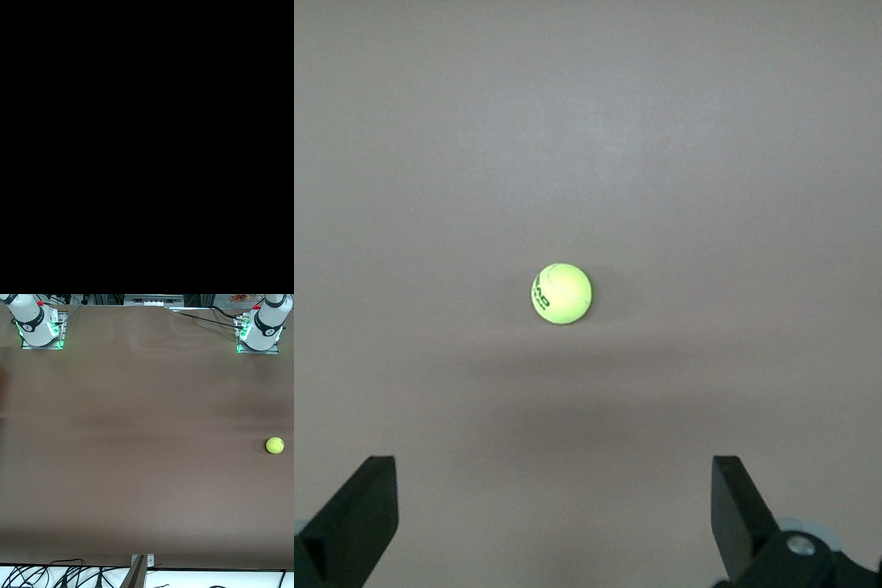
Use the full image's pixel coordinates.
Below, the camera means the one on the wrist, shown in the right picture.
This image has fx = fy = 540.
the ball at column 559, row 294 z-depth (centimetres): 56.6
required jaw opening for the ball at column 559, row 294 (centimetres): 6.7
